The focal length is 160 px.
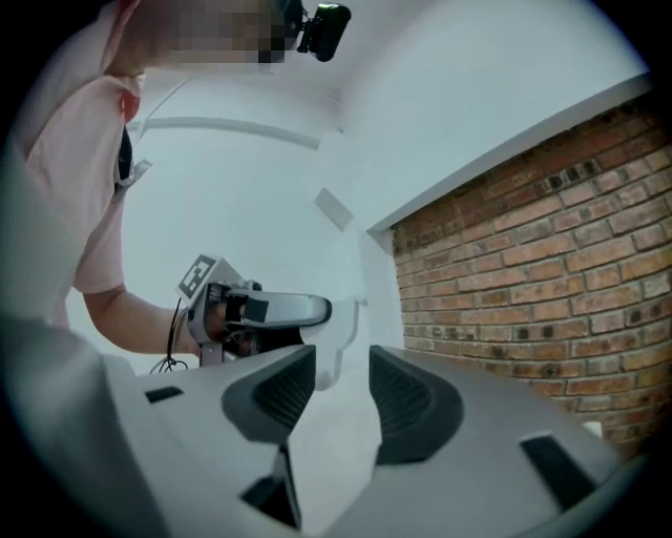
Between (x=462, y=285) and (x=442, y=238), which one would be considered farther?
(x=442, y=238)

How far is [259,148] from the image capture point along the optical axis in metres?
0.812

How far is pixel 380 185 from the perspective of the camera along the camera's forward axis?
65.0 centimetres

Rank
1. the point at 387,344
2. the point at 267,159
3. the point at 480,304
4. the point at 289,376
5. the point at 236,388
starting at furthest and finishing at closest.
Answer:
1. the point at 267,159
2. the point at 387,344
3. the point at 480,304
4. the point at 289,376
5. the point at 236,388

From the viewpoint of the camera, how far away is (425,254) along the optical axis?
2.078 ft

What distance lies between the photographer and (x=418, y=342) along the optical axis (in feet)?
2.092

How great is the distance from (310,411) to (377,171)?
3.216ft

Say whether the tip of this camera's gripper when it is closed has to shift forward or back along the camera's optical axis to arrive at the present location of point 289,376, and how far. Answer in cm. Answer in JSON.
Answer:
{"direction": "back", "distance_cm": 3.4}

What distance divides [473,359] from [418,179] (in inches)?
26.63

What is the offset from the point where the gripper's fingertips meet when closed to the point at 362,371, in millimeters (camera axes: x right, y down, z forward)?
(97, 417, 538)

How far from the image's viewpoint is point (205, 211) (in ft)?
1.899

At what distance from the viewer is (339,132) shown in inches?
39.59

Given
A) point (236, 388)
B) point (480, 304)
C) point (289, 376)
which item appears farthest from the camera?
point (480, 304)

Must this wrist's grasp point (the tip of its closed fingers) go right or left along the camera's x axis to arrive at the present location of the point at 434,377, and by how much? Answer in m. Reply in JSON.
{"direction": "right", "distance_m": 0.045}

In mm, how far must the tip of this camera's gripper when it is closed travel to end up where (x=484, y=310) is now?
575

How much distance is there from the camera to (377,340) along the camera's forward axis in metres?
0.662

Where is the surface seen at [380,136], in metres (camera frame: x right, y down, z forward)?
(0.184, -0.650, 0.631)

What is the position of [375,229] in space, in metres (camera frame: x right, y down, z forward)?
(0.154, -0.186, 0.735)

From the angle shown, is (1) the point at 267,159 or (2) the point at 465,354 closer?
(2) the point at 465,354

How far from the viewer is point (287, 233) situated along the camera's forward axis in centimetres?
75.6

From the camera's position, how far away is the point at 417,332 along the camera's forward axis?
0.649m

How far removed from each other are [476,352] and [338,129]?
1615mm

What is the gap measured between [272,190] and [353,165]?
0.486 meters

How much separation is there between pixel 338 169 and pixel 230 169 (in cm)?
62.9

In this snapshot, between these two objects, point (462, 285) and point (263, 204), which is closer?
point (462, 285)

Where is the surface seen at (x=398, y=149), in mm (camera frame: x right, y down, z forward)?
(231, -496, 549)

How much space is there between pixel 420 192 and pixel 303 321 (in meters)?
0.563
